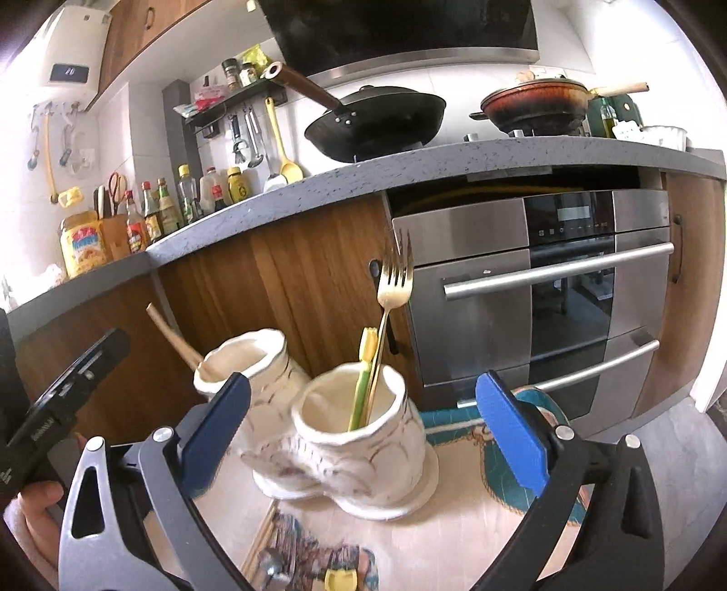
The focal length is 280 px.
Point to the gold fork, then give the depth in cm. Answer in JSON.
Answer:
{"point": [396, 282], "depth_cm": 21}
In this image, which is closer: the spot at pixel (374, 228) or the spot at pixel (342, 413)? Answer in JSON.
Answer:
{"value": "spot at pixel (342, 413)"}
Under 50 centimetres from the camera, the steel oven at (545, 291)? Answer in JSON.
Answer:
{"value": true}
Is the gap between the camera and the yellow-green utensil smaller than 30 centimetres? Answer in JSON.
Answer:
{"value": true}
How far does the spot at pixel (474, 425) sit from the spot at pixel (312, 181)? I need it in cm. Answer in JSON.
Answer:
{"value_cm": 36}
